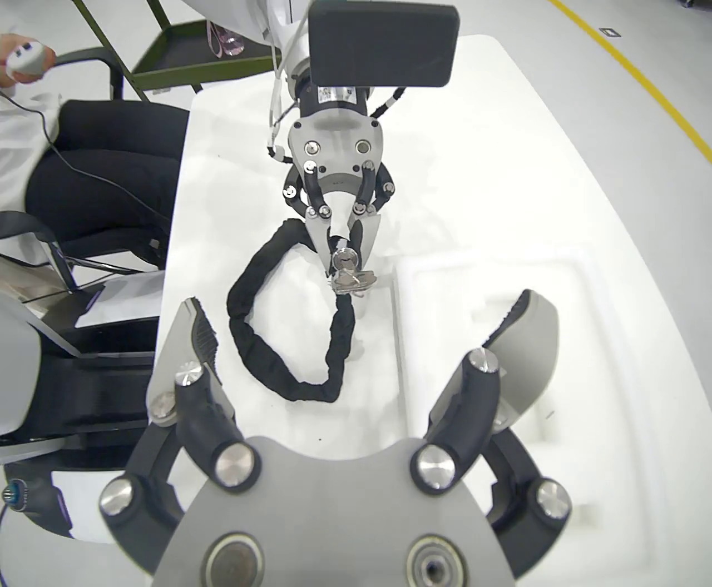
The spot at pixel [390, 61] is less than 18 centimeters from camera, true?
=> Yes
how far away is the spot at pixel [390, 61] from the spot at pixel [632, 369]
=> 30.8 centimeters
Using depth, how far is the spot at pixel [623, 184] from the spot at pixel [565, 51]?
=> 102.1 centimeters
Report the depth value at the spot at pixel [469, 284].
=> 27.0 centimeters
